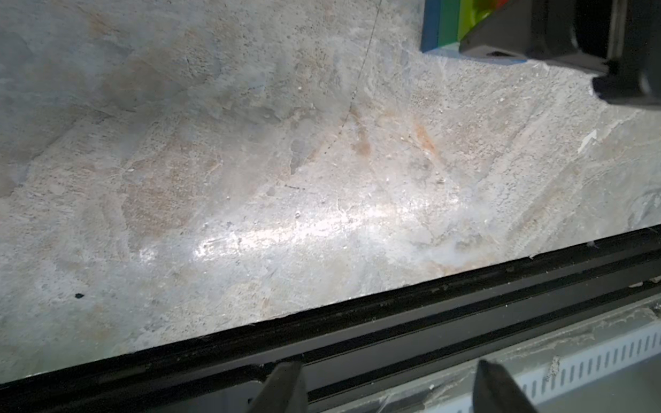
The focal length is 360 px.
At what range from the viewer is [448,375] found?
0.900ft

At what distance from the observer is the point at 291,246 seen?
0.738 feet

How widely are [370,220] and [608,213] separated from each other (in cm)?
21.2

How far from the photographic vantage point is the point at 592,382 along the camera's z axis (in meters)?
0.32

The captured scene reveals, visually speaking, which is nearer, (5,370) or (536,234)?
(5,370)

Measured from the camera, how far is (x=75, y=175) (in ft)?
0.63

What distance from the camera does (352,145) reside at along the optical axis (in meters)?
0.21

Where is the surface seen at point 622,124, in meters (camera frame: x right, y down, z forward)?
(0.232, -0.060, 0.250)

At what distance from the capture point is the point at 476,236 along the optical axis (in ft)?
0.82

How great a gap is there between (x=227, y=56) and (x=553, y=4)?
5.91 inches

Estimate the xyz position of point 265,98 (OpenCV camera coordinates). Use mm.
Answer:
(-33, -55, 197)

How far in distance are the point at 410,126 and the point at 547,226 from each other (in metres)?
0.14

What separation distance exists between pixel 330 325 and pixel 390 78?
154 mm

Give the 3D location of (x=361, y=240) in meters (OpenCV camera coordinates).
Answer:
(0.021, 0.020, 0.233)

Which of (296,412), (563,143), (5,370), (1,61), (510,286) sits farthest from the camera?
(510,286)

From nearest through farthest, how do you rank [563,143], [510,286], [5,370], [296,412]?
[296,412] < [5,370] < [563,143] < [510,286]

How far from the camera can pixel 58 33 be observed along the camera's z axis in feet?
0.57

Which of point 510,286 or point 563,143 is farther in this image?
point 510,286

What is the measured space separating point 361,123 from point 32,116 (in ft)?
0.50

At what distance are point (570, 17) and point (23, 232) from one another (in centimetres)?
24.4

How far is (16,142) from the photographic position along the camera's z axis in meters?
0.18

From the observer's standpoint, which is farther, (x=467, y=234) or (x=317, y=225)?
(x=467, y=234)

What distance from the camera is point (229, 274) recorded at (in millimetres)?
222
